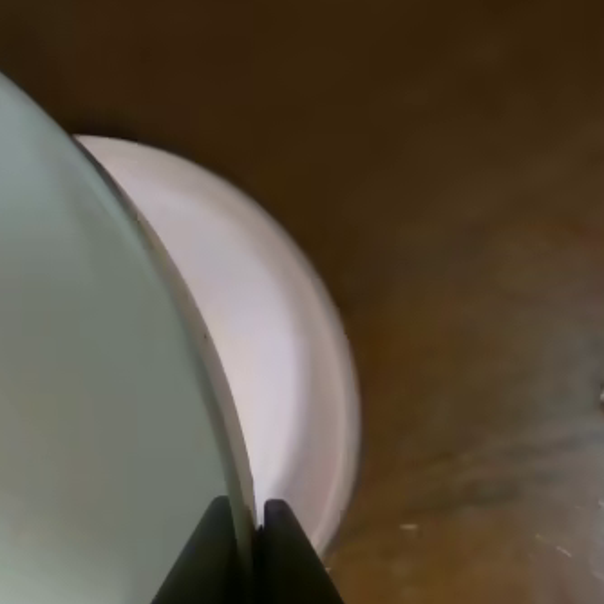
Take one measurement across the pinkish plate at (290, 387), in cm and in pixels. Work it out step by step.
Real span ≈ 13.9 cm
Opposite edges: (175, 157), (344, 508)
Span in pixels = √((344 − 175)² + (508 − 157)²) = 390 px
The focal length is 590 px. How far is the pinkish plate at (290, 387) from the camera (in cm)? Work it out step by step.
Depth = focal length × real span ÷ span in pixels = 590 × 13.9 ÷ 390 = 21.0 cm
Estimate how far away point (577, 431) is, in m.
0.195
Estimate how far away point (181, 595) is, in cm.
6.3
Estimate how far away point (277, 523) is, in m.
0.082
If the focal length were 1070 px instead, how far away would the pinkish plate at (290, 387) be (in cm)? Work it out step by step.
Depth = focal length × real span ÷ span in pixels = 1070 × 13.9 ÷ 390 = 38.1 cm
